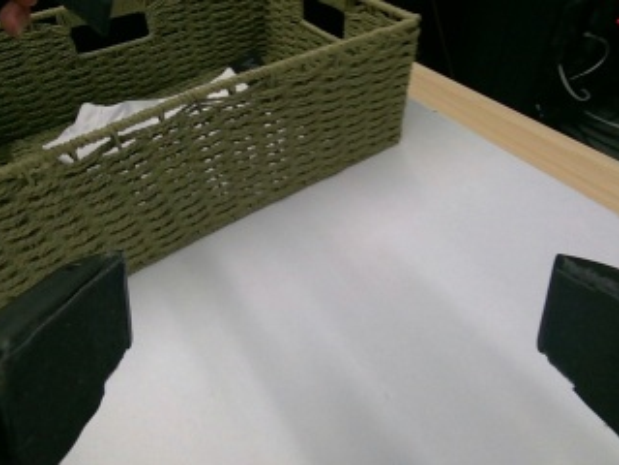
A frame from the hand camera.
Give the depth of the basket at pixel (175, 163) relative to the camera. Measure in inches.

Around 11in.

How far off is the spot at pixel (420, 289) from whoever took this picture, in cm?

30cm, roughly.

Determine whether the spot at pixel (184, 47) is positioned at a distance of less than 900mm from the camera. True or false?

true

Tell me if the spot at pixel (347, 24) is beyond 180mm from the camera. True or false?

true

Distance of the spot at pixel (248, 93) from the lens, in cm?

29cm from the camera.

